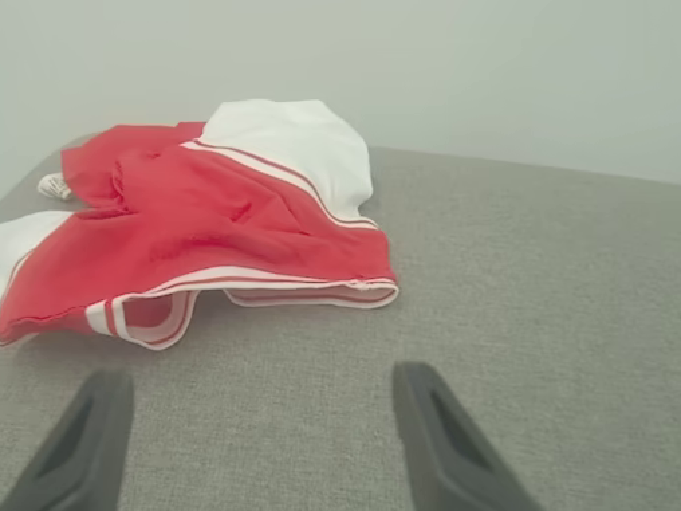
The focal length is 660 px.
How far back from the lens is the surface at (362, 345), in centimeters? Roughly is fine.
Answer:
33 centimeters.
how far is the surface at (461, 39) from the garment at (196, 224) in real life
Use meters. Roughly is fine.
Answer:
0.49 meters.
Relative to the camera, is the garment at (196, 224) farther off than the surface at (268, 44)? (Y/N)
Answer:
N.
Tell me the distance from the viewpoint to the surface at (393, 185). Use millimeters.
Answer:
500 millimeters.
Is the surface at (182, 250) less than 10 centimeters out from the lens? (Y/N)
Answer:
N.
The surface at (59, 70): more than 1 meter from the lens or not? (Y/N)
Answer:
N.
